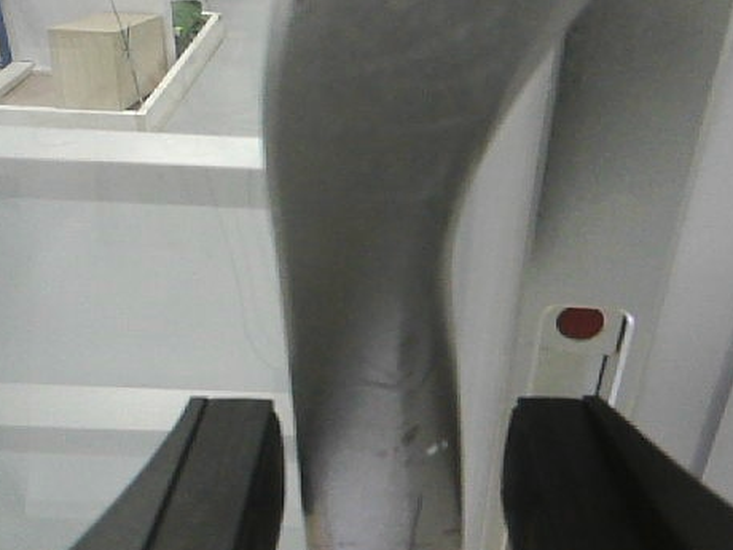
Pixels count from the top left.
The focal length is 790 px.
The camera is separated from the handle at 373,286 by 0.07 metres.
Ranking pixel 459,546 and pixel 482,144 by depth, the farther comes out as pixel 459,546.
From the lens, pixel 478,402 is about 0.22 metres away.
